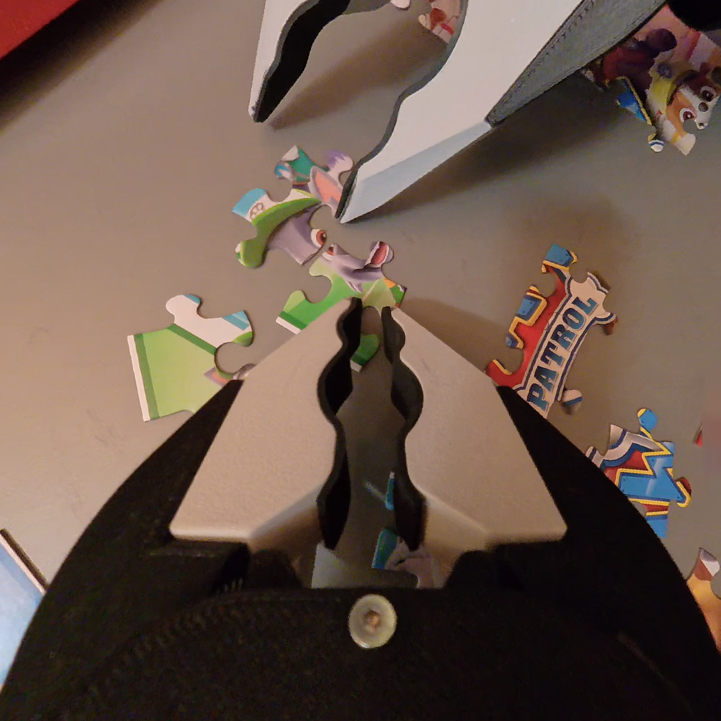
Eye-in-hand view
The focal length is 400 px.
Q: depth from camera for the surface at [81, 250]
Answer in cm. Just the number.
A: 14.2
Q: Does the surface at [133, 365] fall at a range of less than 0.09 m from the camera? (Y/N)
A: N
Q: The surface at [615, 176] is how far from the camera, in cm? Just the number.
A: 18.2
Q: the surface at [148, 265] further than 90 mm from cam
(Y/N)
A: Y
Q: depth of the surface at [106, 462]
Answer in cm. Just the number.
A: 13.4
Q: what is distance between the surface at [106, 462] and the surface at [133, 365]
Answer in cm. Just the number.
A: 3.2
